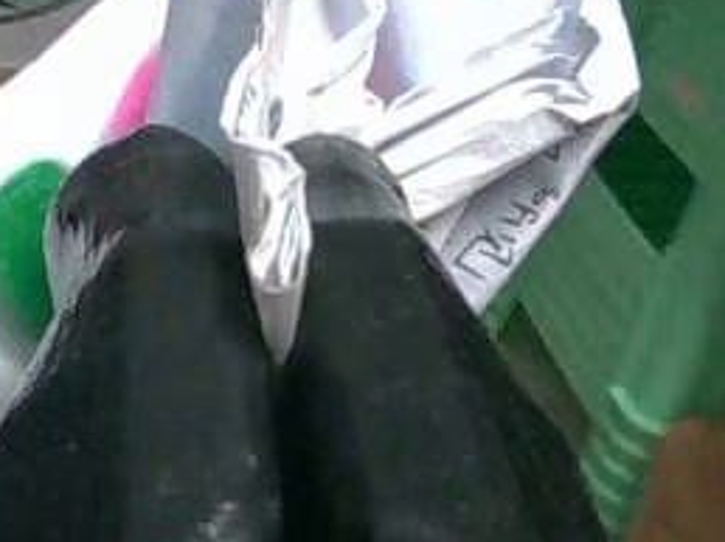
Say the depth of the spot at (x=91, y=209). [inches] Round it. 3 in
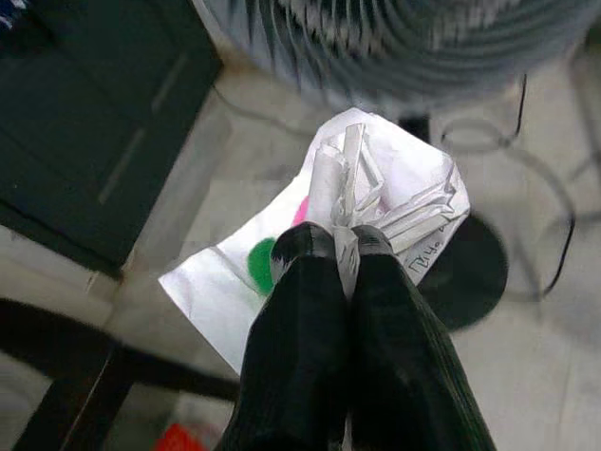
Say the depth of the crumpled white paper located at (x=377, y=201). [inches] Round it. 5 in
